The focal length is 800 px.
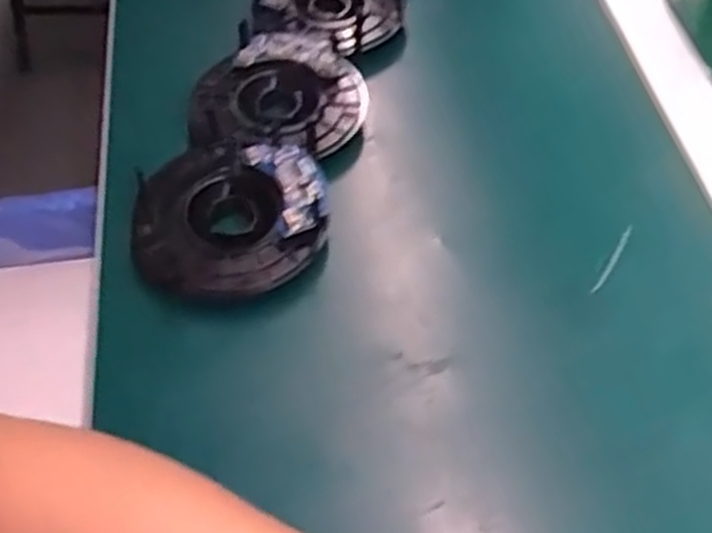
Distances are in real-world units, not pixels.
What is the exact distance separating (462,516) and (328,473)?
0.226 feet

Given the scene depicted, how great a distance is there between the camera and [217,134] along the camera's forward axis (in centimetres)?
46.6

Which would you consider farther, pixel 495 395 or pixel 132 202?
pixel 132 202

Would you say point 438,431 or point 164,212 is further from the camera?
point 164,212

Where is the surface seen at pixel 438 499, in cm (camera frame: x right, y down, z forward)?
(4.0, 11.3, 38.3)

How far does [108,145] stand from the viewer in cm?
49.7

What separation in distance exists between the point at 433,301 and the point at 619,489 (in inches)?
5.15

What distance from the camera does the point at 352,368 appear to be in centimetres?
39.2

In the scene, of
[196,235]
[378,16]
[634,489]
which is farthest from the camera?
[378,16]

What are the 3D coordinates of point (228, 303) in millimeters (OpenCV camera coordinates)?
(-66, 20, 414)

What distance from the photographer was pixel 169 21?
763mm

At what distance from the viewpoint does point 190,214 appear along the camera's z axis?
0.429 meters

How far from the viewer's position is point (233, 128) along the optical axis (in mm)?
465

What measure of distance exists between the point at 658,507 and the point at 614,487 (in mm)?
22

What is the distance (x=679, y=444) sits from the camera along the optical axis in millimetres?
387

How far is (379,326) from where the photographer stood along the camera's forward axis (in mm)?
402

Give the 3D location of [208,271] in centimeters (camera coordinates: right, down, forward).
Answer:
(-7.7, 0.3, 41.8)

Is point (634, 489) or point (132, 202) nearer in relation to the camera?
point (634, 489)

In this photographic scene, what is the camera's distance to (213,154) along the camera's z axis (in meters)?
0.452

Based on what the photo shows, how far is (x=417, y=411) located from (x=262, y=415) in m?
0.075

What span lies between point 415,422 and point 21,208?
0.444m

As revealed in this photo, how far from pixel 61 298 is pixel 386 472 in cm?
52.0

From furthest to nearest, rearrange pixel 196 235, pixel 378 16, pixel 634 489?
pixel 378 16 → pixel 196 235 → pixel 634 489
